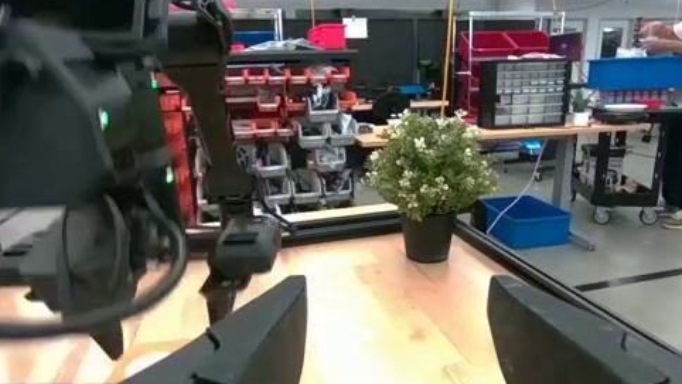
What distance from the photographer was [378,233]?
0.79 m

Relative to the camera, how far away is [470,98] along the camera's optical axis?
3.83 metres

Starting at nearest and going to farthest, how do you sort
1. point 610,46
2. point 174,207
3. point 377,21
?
point 174,207 → point 377,21 → point 610,46

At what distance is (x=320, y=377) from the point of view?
42.4cm

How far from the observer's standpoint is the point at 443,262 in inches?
26.08

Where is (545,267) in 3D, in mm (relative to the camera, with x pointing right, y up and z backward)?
(1144, -420, -2506)

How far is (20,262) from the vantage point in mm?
286

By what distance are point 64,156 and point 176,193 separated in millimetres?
109

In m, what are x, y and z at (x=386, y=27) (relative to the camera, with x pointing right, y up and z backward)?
(0.453, 1.600, -4.542)

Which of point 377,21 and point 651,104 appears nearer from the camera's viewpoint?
point 651,104

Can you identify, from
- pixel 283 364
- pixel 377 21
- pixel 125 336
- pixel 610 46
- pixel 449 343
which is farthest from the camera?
pixel 610 46

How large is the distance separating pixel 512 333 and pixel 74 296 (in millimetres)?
228

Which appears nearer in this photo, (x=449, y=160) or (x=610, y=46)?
(x=449, y=160)

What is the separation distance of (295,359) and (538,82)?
9.295 ft

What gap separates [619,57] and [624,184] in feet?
2.99

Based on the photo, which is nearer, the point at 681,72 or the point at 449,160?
the point at 449,160

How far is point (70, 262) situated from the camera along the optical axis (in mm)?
231

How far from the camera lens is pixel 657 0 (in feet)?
16.49

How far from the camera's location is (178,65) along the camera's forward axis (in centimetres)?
51.0

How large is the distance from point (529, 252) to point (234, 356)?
290.3 centimetres

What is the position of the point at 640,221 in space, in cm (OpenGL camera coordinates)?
(211.0, -20.9, -314.5)

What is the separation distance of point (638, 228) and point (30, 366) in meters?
3.44

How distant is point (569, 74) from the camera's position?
263.1cm
